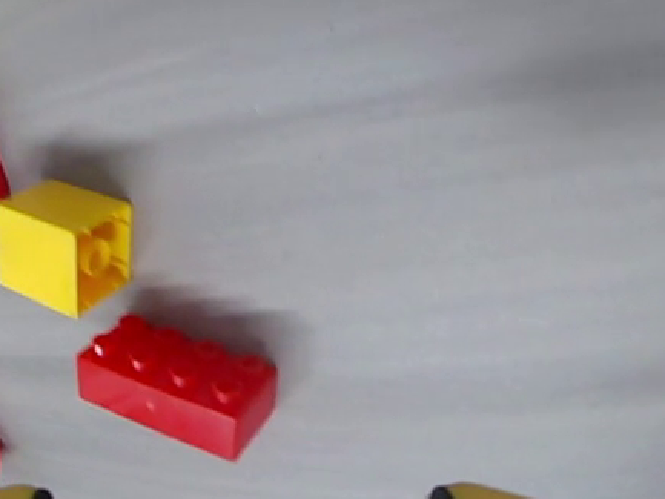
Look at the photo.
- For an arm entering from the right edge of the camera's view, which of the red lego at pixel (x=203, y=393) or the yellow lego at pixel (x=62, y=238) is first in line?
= the red lego
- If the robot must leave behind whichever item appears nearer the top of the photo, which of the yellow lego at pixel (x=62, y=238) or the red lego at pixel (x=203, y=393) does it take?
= the red lego
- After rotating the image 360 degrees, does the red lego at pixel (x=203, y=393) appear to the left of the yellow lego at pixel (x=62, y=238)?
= no
